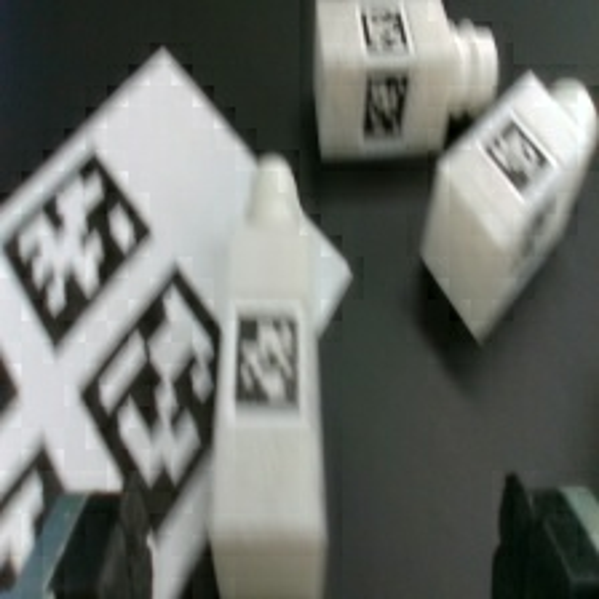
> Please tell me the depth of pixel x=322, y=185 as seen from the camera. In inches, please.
8 inches
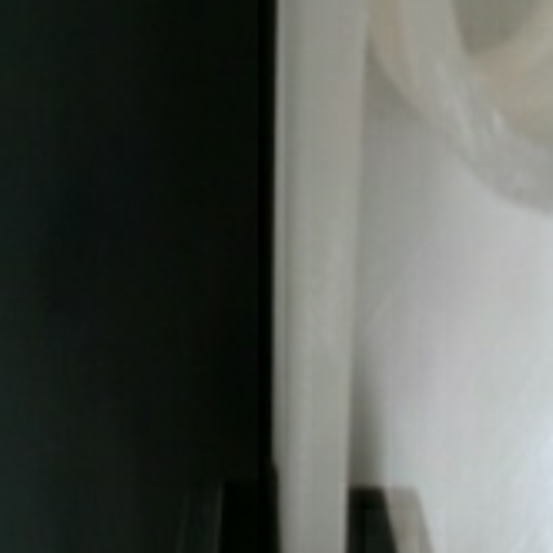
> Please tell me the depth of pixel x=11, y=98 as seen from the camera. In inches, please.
4 inches
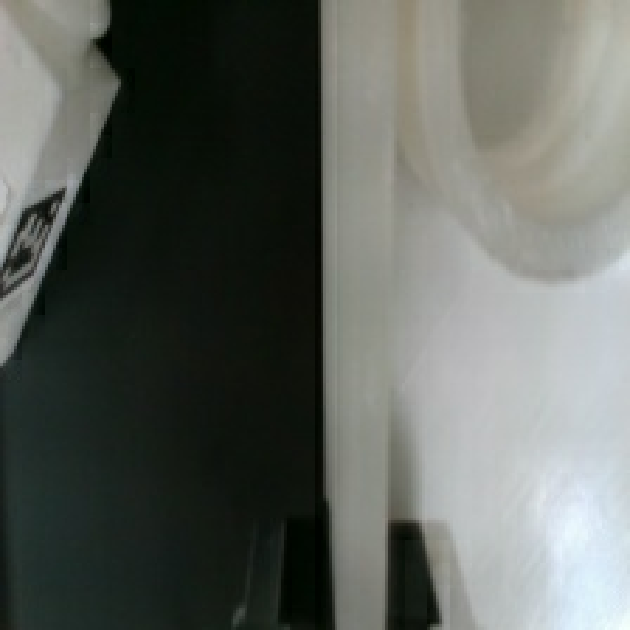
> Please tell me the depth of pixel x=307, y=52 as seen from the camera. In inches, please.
5 inches
